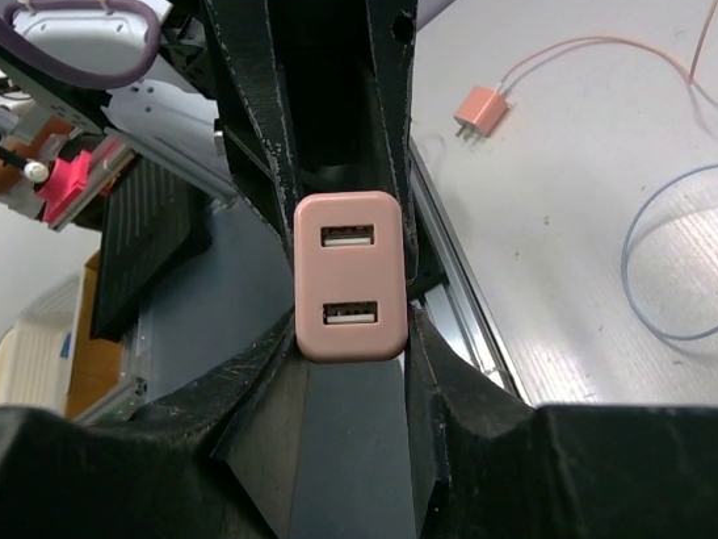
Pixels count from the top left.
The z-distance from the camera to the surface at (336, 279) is 11.8 centimetres.
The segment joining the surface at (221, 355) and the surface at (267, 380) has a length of 63.5 centimetres.
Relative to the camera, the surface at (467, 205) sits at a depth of 53.4 centimetres.
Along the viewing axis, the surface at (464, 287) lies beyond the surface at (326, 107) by 33.0 centimetres.
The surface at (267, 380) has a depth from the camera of 9.3 centimetres.
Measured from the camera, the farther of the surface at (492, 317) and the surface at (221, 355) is the surface at (221, 355).
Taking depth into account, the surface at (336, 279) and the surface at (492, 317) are 37.3 centimetres apart.
